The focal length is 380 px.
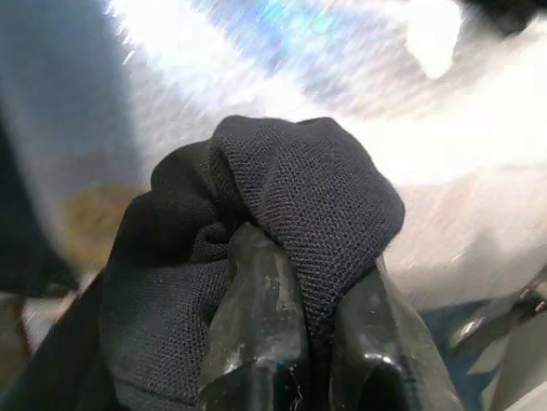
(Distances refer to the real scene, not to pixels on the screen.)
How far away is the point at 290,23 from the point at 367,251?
193mm

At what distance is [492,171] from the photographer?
1.018 ft

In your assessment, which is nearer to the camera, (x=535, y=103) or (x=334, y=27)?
(x=334, y=27)

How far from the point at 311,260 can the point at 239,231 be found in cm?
3.0

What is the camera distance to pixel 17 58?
0.19m

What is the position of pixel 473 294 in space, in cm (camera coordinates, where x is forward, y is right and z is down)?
(41.6, 22.1, 9.8)

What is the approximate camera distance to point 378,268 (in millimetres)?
68

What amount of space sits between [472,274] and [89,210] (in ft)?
1.19

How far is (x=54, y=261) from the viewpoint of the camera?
0.27 meters

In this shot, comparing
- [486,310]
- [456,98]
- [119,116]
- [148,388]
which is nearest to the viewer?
[148,388]

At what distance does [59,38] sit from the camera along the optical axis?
0.628 feet

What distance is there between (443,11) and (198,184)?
0.22m

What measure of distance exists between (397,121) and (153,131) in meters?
0.16

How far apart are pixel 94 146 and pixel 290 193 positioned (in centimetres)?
19.4

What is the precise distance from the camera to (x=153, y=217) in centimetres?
11.6

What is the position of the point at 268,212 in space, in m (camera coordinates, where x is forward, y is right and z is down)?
(0.073, -0.001, 0.001)

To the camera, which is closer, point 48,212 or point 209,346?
point 209,346

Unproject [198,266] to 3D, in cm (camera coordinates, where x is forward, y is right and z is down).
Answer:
(10.5, -2.1, 1.7)

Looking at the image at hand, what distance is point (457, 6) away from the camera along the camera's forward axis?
0.774 feet

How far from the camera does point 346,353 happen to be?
58 millimetres

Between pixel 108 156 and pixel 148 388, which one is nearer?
pixel 148 388

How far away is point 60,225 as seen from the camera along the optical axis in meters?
0.26

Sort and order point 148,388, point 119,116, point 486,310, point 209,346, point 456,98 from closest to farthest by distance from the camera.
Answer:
point 209,346, point 148,388, point 119,116, point 456,98, point 486,310
